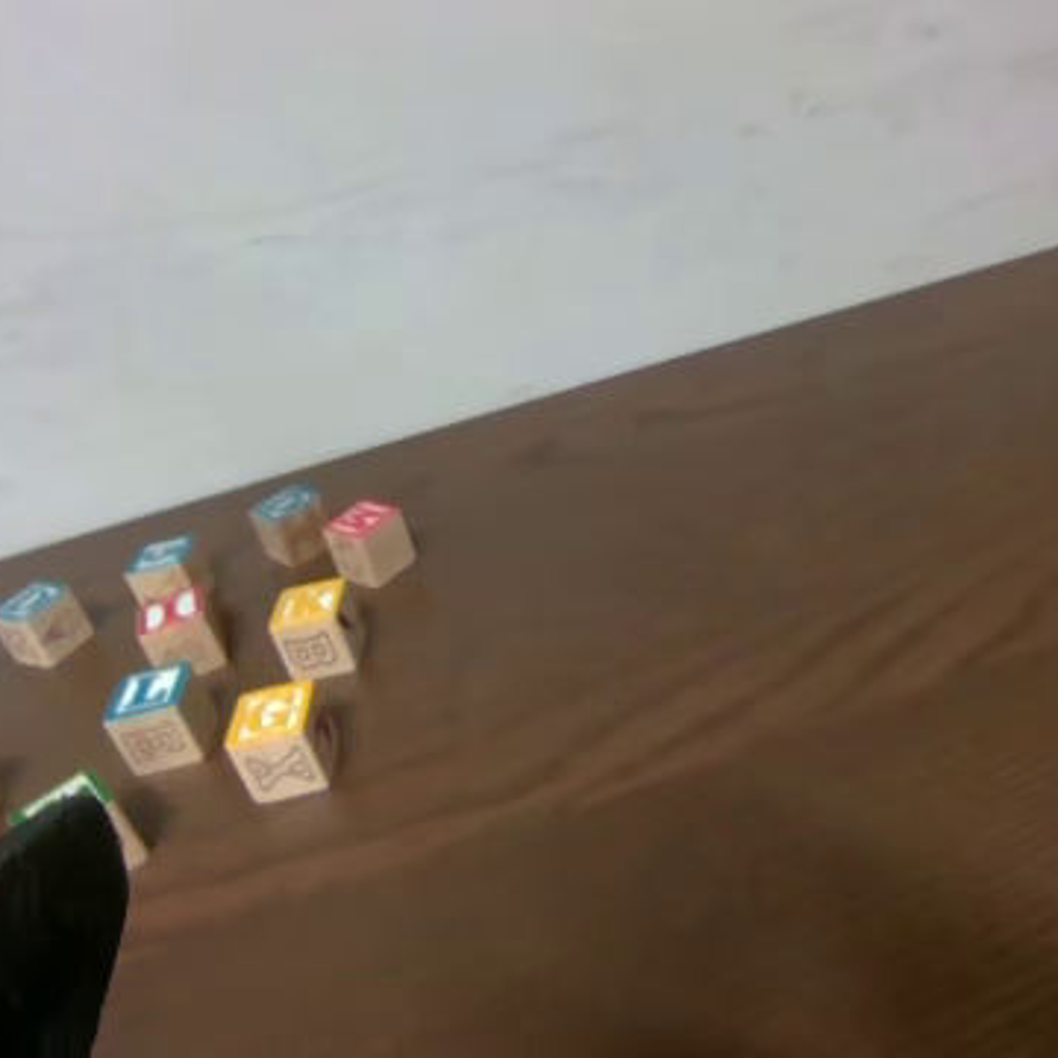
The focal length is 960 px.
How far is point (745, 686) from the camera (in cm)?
35.8
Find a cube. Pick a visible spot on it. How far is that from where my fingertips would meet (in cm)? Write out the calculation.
Where the fingertips would meet: at (579, 875), depth ≈ 9.5 cm
Cube: at (39, 618), depth ≈ 46.2 cm
Ahead = object depth - fingertip depth = 46.2 - 9.5 = 36.7 cm
Right of the fingertips ≈ -26.4 cm
Down from the fingertips ≈ 1.1 cm
Distance = √(ahead² + right² + down²) = √(36.7² + (-26.4)² + 1.1²) = 45.2 cm
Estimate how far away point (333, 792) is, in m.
0.35
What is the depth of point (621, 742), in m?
0.35
